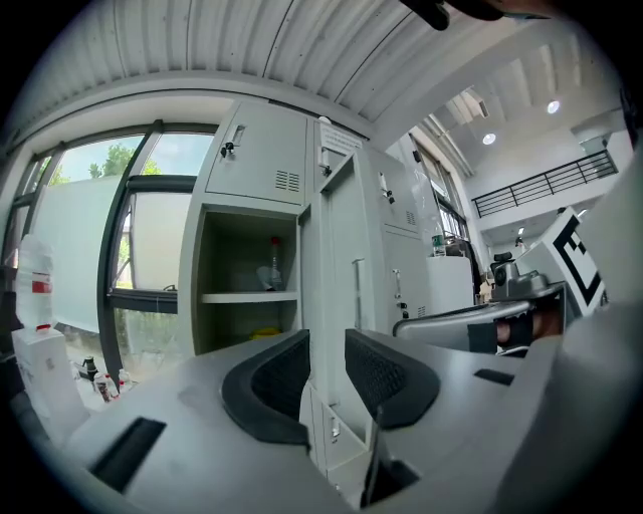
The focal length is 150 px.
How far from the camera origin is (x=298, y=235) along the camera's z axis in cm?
38.5

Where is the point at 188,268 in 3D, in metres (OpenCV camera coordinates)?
(-0.283, 0.026, 0.254)

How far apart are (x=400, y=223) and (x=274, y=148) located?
0.562m

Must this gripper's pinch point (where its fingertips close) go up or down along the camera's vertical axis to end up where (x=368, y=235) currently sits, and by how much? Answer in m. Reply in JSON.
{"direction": "up", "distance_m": 0.076}

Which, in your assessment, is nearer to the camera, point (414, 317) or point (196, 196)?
point (196, 196)

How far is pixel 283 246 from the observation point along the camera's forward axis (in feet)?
1.958

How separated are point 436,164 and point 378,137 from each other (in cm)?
441.5

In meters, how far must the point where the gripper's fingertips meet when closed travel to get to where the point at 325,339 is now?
0.144

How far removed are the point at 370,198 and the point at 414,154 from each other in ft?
9.461

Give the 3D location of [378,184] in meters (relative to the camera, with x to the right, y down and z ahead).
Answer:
(0.231, -0.308, 0.593)

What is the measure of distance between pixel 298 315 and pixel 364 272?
0.773ft

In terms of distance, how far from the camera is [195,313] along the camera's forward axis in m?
0.261

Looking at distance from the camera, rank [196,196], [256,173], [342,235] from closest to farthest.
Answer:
1. [342,235]
2. [196,196]
3. [256,173]

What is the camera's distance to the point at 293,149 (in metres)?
0.429

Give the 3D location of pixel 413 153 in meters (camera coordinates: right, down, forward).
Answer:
(1.506, -1.743, 2.050)

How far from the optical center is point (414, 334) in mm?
100

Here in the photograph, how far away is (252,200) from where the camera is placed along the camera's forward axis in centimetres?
34.4

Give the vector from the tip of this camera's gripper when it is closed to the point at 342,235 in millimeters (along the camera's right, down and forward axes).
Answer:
(20, -85, 120)

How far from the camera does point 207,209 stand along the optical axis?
0.308m

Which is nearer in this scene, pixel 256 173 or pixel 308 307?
pixel 308 307

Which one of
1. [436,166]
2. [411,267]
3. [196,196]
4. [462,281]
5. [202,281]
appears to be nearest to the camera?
[196,196]

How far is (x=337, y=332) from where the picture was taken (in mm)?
222

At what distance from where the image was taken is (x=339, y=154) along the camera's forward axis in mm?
520

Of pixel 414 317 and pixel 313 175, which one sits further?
pixel 414 317

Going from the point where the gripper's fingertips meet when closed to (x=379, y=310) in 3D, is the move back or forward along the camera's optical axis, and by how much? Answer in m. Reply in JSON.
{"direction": "forward", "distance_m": 0.047}

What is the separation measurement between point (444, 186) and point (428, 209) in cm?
450.7

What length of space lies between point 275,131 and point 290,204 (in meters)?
0.288
